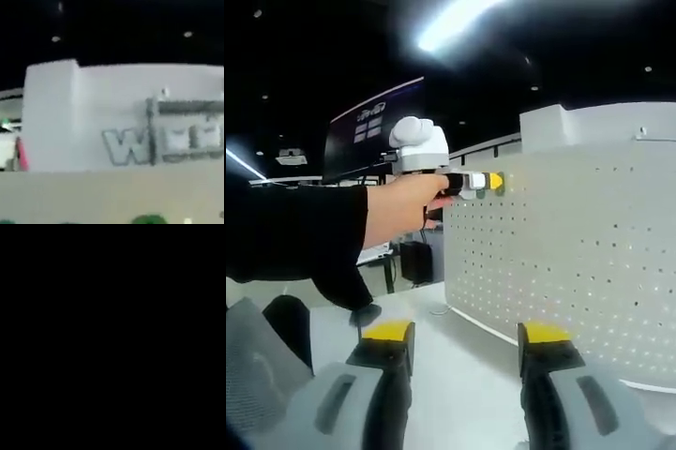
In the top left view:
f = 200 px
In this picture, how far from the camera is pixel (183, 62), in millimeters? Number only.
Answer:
2698
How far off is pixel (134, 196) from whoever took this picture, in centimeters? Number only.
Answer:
11.9
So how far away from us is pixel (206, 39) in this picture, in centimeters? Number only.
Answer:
229.9
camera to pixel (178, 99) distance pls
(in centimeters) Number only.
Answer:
202.1
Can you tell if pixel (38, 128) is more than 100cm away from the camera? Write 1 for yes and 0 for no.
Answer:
1
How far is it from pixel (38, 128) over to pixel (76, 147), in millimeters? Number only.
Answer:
563
